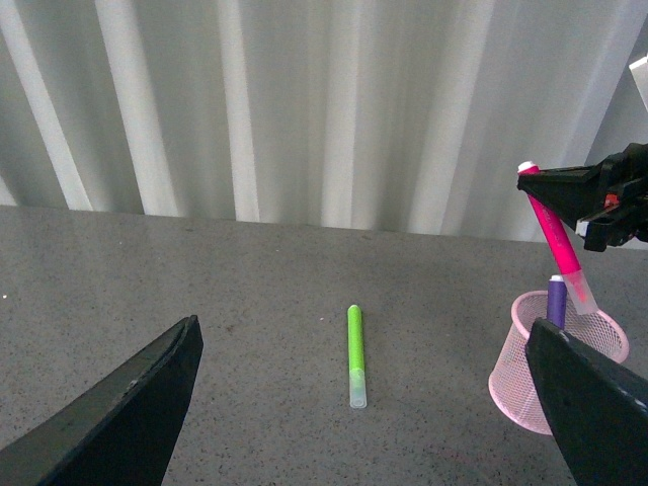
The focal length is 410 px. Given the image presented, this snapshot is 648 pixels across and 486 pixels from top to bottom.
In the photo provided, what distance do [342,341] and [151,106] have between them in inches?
16.61

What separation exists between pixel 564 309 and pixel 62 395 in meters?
0.47

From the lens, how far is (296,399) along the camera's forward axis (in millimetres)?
382

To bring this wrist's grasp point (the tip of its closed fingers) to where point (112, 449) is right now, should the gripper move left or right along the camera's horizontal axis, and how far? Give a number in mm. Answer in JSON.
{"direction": "left", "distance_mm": 43}

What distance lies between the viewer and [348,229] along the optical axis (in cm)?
66.8

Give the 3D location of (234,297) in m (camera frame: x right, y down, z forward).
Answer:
(-0.112, 0.060, 0.506)

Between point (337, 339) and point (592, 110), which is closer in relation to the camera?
point (337, 339)

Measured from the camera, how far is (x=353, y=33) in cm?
50.4

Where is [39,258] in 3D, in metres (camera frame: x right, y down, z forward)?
(-0.399, 0.014, 0.562)

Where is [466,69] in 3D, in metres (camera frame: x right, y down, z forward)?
(0.184, -0.232, 0.519)

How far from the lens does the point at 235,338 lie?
44.6cm

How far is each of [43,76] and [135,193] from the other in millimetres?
214

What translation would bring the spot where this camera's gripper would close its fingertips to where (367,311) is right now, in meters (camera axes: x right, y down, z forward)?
(0.044, 0.055, 0.392)

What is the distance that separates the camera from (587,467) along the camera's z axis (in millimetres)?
80

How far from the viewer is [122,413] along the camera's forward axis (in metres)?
0.07

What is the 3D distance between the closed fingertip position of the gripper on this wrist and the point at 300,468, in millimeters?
274

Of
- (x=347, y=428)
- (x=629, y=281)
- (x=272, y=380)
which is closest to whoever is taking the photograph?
(x=347, y=428)

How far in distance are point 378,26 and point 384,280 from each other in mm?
326

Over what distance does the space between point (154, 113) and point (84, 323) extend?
0.999 feet

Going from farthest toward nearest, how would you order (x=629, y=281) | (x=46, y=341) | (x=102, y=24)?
(x=629, y=281) > (x=102, y=24) > (x=46, y=341)

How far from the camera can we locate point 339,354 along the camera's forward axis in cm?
43.2

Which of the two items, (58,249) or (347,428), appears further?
(58,249)

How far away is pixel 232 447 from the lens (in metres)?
0.34

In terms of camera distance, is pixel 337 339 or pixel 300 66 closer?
pixel 337 339

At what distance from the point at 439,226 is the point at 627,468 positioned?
609 millimetres

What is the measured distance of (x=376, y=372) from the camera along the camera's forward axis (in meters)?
0.41

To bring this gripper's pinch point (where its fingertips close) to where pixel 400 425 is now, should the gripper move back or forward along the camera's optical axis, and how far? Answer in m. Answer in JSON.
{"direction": "forward", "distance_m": 0.261}
